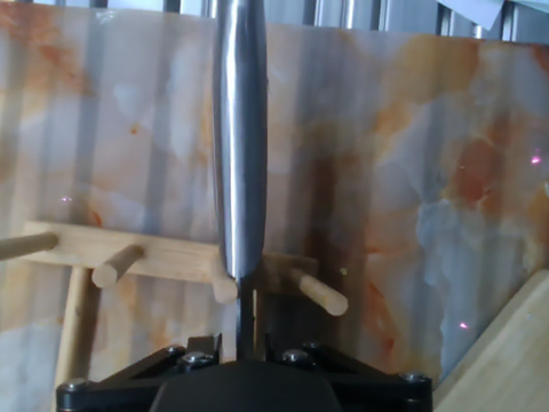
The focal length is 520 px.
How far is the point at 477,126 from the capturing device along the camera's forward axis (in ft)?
1.018

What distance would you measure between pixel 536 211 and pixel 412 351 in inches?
4.41

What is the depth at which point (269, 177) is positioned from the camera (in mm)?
293

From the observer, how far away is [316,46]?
29.7 cm

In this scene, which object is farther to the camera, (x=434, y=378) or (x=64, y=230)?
(x=434, y=378)

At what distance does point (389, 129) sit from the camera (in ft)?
0.994

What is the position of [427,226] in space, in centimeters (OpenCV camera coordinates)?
(8.9, 1.2, 30.6)

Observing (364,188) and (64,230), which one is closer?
(64,230)

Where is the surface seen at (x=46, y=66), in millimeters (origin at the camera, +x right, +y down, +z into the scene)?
(-124, -75, 276)

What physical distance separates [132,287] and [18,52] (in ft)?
0.463

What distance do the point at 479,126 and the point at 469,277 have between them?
89 mm

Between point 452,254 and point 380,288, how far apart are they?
1.87 inches

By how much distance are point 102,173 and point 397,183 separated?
168 millimetres

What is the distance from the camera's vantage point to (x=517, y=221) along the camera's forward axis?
0.314 m

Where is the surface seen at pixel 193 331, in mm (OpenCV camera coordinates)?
(-45, 69, 286)

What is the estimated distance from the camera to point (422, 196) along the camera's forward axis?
30.6 cm

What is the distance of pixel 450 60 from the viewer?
1.011ft

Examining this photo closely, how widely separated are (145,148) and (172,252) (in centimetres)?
6.0

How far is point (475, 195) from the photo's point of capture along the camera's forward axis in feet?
1.017

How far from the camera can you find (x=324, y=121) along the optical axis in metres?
0.298

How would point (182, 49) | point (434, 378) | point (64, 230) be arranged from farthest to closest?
point (434, 378) → point (182, 49) → point (64, 230)

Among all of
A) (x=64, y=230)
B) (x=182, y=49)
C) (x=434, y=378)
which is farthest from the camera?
(x=434, y=378)
